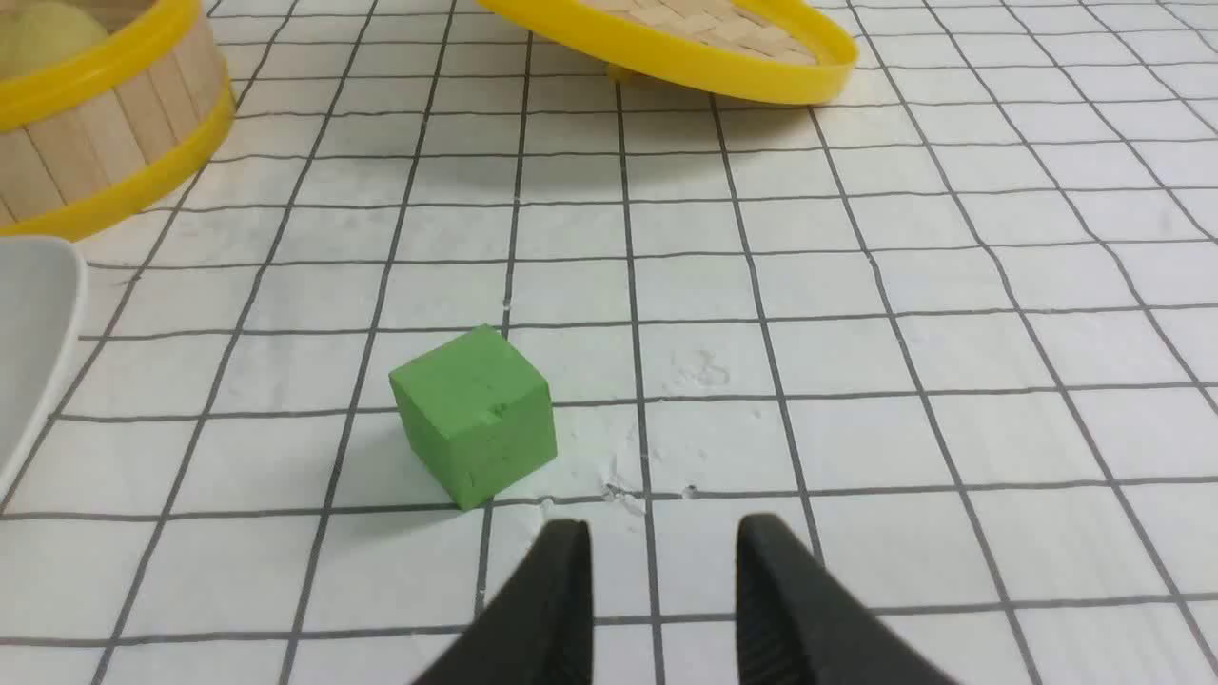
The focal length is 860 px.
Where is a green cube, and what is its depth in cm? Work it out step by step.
Position in the image: (473, 415)
Endpoints: (437, 348), (520, 479)
Size in pixels = √((520 − 437)² + (479 − 348)²) = 155 px
Actual size ≈ 4.7 cm
Distance = focal length × actual size / size in pixels = 860 × 4.7 / 155 = 26.1 cm
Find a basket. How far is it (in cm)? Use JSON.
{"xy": [105, 125], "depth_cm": 34.8}
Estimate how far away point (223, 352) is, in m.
0.31
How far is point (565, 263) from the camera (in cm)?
34.5
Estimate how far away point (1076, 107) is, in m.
0.44
